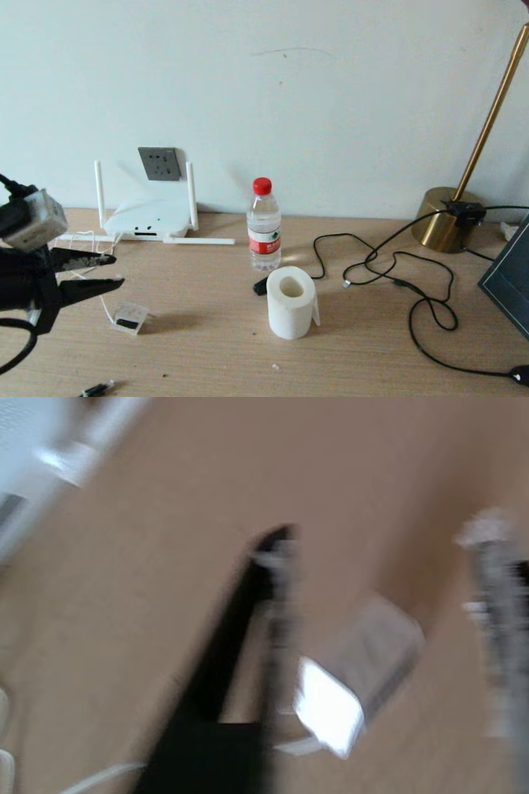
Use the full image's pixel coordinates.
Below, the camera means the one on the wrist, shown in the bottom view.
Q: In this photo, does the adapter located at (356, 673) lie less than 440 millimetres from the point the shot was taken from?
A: Yep
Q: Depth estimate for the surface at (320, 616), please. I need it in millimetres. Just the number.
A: 308
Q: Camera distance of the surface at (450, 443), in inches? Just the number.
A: 11.7
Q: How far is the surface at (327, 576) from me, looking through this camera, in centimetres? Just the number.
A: 31.0
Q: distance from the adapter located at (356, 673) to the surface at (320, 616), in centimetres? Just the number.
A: 8.7
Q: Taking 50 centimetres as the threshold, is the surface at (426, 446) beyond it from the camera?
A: Nope
